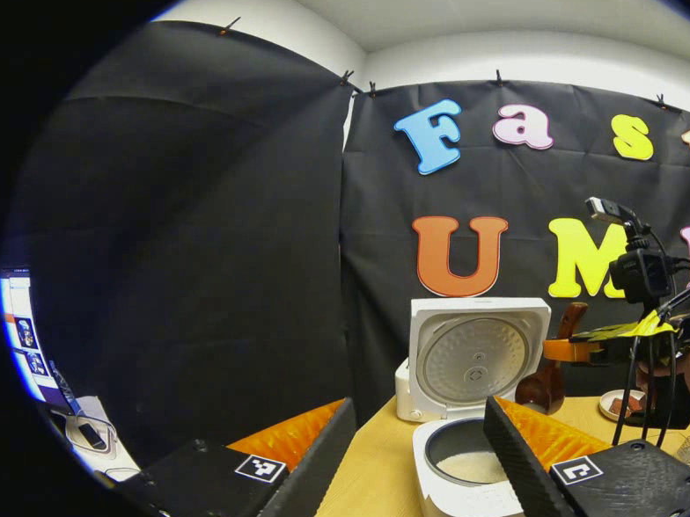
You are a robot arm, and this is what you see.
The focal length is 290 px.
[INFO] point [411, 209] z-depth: 93 cm
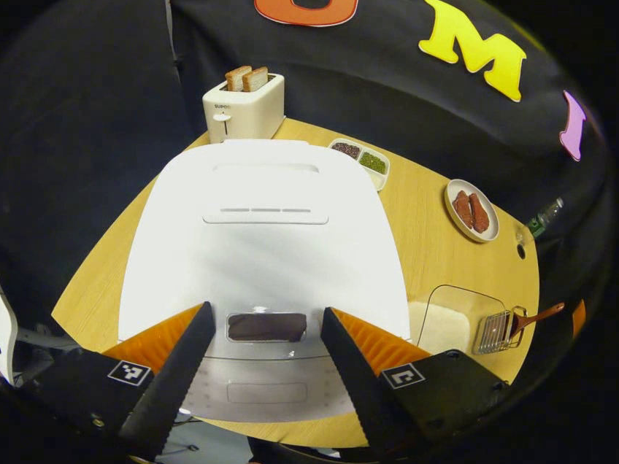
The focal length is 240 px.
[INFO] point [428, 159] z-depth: 64 cm
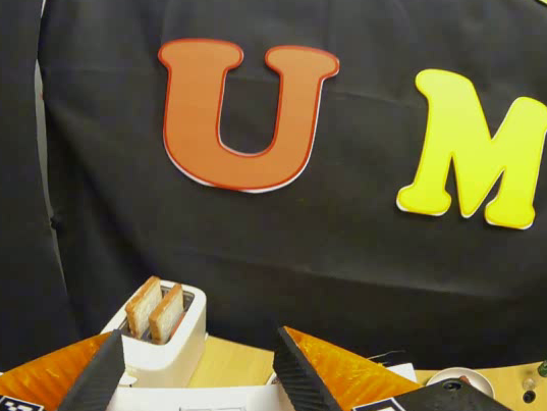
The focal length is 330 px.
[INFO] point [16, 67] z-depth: 41 cm
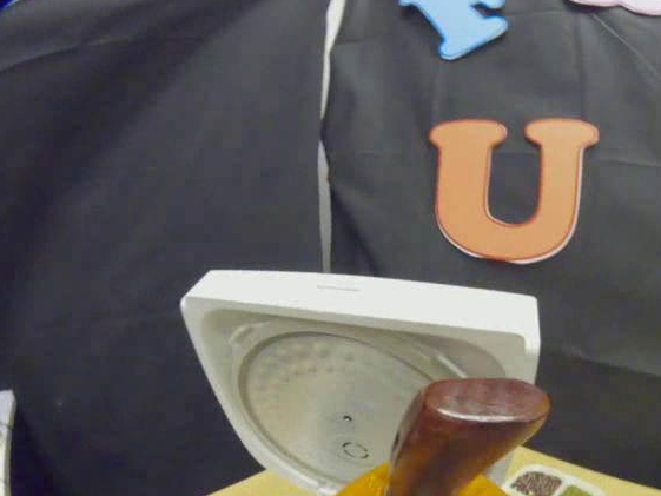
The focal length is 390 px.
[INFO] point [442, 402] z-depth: 7 cm
